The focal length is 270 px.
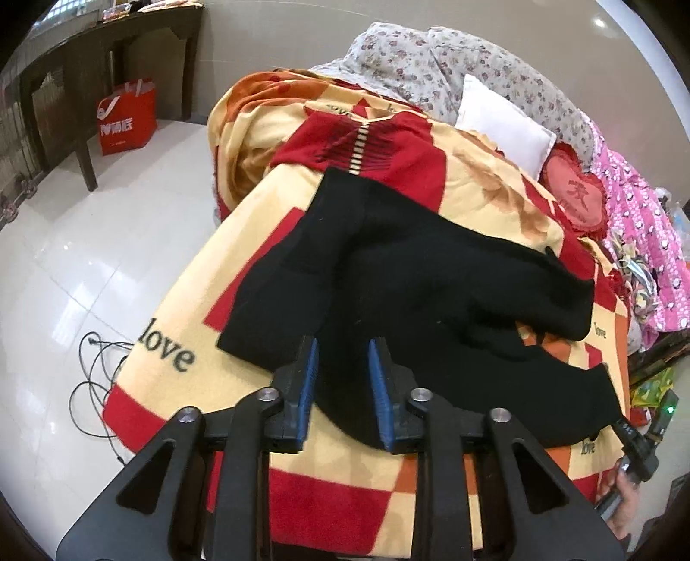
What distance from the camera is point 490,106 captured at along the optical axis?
633 mm

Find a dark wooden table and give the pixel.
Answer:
[107,50]

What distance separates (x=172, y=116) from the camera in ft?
3.926

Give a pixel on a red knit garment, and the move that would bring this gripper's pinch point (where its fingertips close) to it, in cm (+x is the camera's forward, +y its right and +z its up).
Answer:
[365,141], offset (19.8, 3.3, 22.8)

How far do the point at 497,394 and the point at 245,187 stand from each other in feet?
1.609

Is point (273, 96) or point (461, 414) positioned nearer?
point (461, 414)

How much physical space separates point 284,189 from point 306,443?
25.6 centimetres

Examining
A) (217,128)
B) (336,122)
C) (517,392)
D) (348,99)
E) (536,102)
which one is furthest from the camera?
(536,102)

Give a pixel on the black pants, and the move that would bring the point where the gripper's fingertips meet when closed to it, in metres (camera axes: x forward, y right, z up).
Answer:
[388,276], offset (0.104, 0.042, 0.040)

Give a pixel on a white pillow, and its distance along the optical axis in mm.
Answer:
(505, 126), 635 mm

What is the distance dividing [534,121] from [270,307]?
3.660ft

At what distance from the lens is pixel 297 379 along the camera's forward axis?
89 mm

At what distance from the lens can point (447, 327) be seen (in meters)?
0.232

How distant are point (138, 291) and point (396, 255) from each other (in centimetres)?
81.7

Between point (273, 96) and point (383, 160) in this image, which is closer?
point (383, 160)

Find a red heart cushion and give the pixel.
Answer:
(573,194)

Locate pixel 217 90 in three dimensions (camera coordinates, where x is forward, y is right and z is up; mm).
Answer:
(1106, -713, 1100)

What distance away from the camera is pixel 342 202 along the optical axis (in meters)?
0.266

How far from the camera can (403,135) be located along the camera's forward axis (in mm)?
334

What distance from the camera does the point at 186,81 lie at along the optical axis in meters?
1.029

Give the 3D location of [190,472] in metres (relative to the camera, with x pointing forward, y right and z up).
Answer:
(0.048, -0.039, -0.050)

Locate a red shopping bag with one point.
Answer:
(127, 117)

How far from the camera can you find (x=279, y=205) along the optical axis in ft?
0.890
